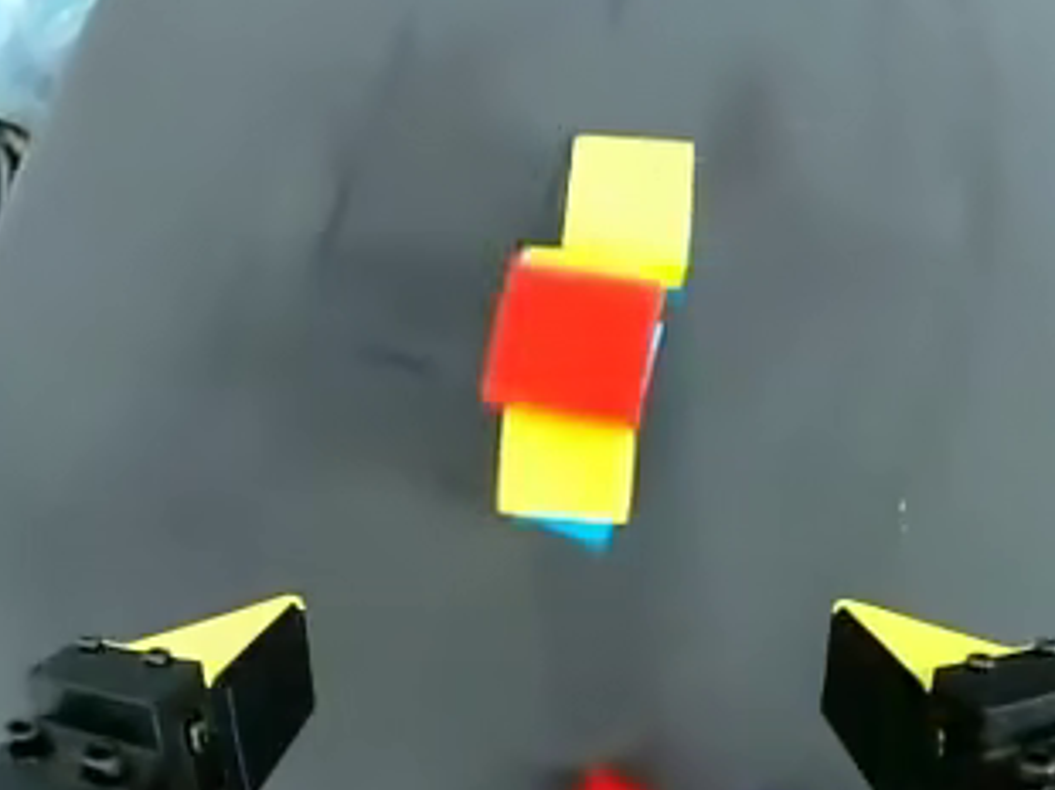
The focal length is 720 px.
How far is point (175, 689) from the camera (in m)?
0.066
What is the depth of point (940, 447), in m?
0.236
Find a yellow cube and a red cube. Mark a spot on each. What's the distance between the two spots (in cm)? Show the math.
Yellow cube: pixel (566, 468), depth ~ 16.2 cm
Red cube: pixel (573, 332), depth ~ 13.7 cm
Offset across the image ~ 3.0 cm
Depth offset = 16.2 - 13.7 = 2.5 cm
Distance = sqrt(offset across the image**2 + depth offset**2) = sqrt(3.0**2 + 2.5**2) = 3.9 cm
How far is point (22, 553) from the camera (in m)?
0.269
